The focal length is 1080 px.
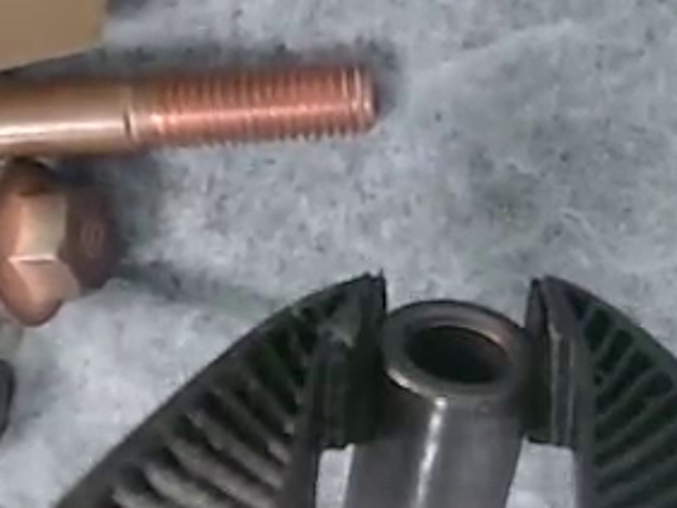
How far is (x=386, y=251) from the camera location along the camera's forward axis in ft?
0.48

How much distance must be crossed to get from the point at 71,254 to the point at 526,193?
57 millimetres

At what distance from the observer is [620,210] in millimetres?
140

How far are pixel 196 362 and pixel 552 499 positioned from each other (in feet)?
0.17

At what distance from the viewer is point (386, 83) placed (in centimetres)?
14.3

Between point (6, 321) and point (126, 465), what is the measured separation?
0.215ft

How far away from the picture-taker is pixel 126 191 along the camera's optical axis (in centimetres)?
15.3

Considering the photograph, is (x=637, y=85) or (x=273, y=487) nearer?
(x=273, y=487)

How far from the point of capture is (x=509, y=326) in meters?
0.12

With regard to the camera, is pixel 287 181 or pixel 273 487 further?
pixel 287 181

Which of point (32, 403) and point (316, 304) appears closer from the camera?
point (316, 304)

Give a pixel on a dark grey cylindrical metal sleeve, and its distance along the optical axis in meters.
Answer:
[432, 485], 0.120 meters

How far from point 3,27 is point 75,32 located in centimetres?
2.0

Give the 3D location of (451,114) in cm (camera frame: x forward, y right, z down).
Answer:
(14.2, 1.5, -1.8)

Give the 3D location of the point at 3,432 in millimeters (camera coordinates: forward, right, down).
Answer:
(163, -45, 24)

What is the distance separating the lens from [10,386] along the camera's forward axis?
16.1 centimetres

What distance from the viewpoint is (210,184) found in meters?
0.15

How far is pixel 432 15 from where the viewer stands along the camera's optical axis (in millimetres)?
139
